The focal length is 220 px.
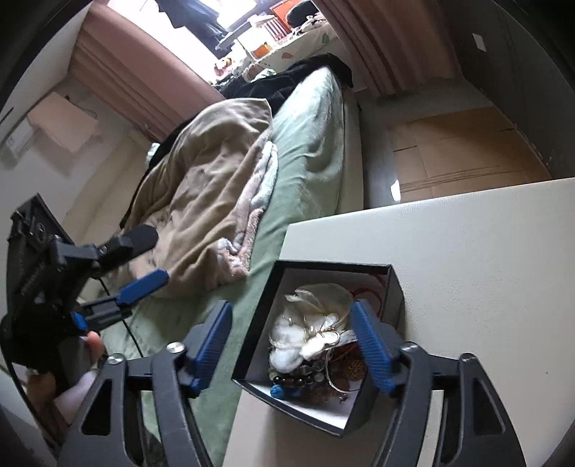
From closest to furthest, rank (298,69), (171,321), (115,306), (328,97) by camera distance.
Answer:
(115,306), (171,321), (328,97), (298,69)

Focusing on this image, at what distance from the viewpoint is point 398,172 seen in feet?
2.649

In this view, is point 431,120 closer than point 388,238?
No

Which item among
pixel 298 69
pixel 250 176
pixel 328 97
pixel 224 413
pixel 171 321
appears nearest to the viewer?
pixel 224 413

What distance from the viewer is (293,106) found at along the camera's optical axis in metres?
0.627

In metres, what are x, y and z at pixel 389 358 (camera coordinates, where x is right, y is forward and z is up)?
(0.036, 0.068, -0.041)

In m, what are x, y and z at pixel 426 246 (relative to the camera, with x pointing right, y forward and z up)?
(0.125, 0.177, 0.000)

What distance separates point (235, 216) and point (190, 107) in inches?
67.09

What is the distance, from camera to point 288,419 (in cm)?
16.1

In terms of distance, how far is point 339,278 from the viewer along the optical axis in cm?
17.4

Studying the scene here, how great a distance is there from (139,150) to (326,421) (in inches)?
101.22

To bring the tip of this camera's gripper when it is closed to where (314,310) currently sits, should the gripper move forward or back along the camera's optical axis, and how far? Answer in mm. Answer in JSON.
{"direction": "forward", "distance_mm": 40}

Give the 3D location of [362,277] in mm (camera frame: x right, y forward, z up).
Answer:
(53, 156, -23)

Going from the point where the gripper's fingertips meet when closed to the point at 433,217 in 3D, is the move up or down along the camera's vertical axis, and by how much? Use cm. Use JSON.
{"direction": "up", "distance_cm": 6.5}

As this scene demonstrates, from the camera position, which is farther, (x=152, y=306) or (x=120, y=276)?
(x=120, y=276)

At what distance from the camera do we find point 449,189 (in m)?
0.626

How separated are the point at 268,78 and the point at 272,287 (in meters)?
1.083

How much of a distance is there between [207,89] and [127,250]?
1794mm

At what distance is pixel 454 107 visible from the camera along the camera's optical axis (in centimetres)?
75.1

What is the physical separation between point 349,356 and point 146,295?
0.189 meters

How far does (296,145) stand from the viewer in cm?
46.0

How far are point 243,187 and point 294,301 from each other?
30.9 cm

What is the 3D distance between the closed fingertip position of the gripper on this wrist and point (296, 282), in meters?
0.078

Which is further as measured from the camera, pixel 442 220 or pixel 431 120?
pixel 431 120

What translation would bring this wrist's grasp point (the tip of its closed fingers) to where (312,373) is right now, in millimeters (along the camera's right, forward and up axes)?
(15, 14, -56)

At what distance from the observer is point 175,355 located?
2.69 inches

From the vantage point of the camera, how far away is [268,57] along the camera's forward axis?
1.109 meters
